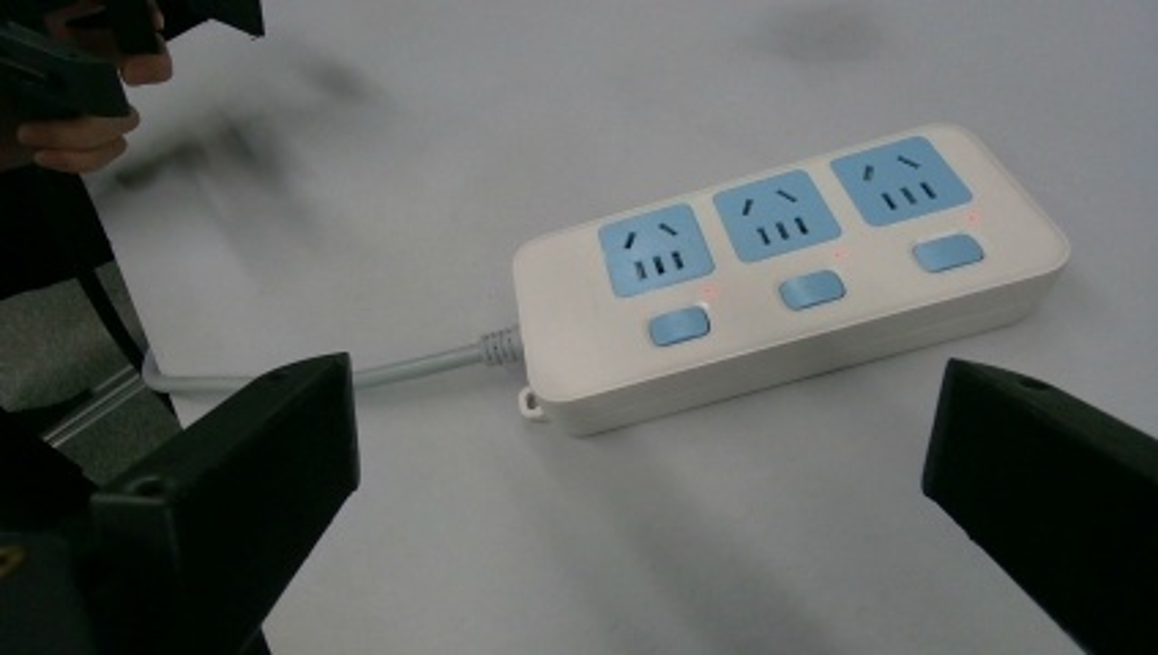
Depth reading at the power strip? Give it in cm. 18.4 cm.
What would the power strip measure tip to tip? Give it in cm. 16.4 cm.
